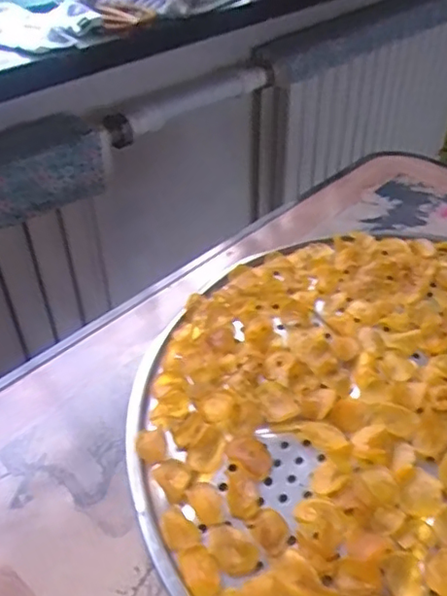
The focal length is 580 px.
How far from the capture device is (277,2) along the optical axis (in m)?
1.084

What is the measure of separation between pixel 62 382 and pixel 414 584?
0.336 meters

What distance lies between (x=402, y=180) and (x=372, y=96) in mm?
805

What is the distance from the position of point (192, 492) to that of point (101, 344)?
191 mm

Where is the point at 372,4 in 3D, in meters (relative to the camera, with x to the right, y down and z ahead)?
(0.324, -0.637, 1.236)

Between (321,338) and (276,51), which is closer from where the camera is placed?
(321,338)

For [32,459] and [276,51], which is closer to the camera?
[32,459]

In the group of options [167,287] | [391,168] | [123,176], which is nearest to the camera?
[167,287]

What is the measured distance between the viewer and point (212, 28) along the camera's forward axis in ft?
3.096

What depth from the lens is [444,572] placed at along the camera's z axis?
0.387 metres

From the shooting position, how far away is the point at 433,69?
165.4cm

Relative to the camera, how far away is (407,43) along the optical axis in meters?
1.456

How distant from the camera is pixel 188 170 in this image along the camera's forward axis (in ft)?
4.075

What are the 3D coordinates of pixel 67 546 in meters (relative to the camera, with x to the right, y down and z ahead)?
(-0.111, 0.177, 0.421)

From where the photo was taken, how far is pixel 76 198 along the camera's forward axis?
37.53 inches

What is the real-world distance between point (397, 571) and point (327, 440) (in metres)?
0.114

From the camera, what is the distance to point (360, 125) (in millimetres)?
1518

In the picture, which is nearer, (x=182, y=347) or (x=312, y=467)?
(x=312, y=467)

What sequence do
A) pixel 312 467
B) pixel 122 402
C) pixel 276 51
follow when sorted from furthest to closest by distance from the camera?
pixel 276 51, pixel 122 402, pixel 312 467

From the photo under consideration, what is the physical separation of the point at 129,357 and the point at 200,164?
0.796m

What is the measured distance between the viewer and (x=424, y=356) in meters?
0.534

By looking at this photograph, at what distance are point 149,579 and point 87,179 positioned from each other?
2.246 ft

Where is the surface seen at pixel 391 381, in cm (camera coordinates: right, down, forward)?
(15.0, 7.5, 50.9)
